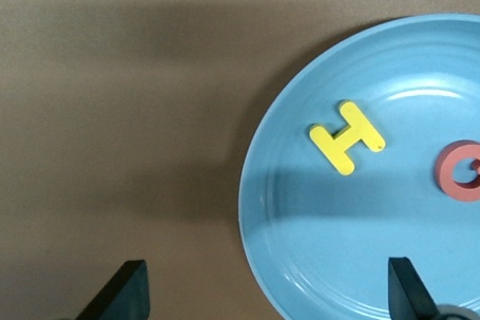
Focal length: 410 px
From the end effector fingertips to the blue plate at pixel x=304, y=283 it is 3 in.
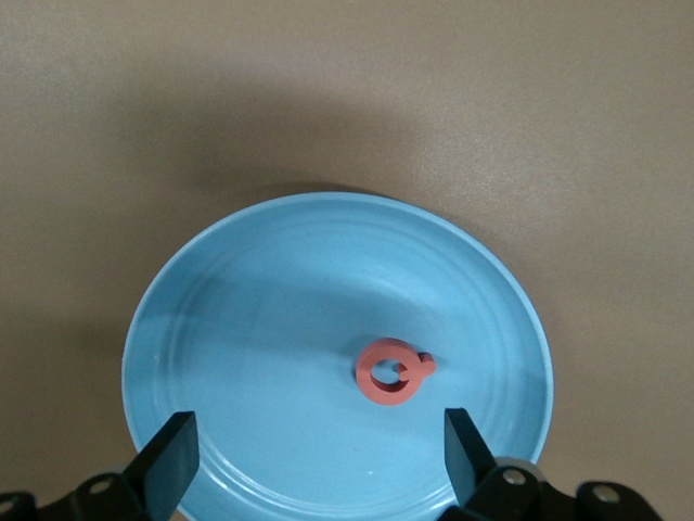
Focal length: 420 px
From the end effector fingertips to the blue plate at pixel x=272, y=325 it is 2 in.
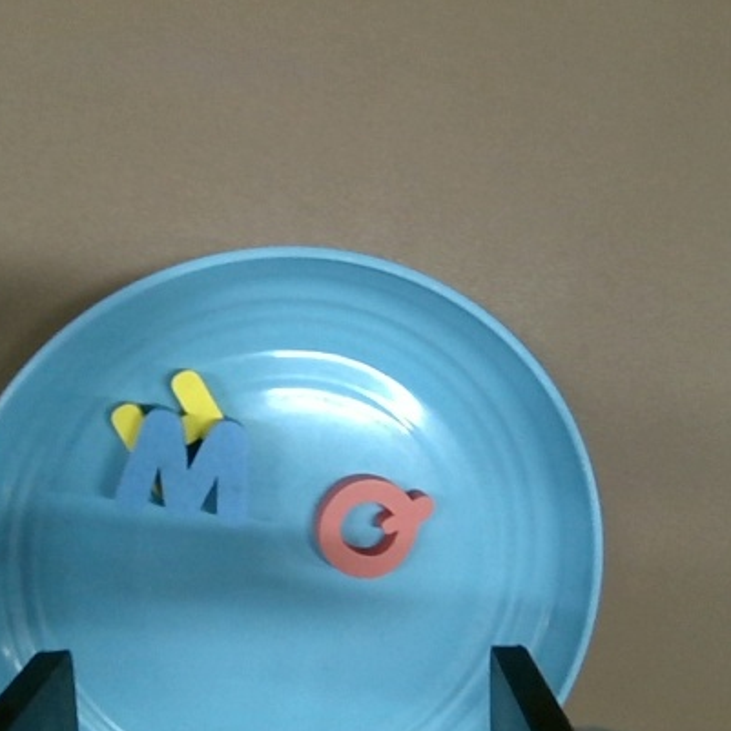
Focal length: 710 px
From the end effector fingertips to the blue plate at pixel x=544, y=434 it is 4 in.
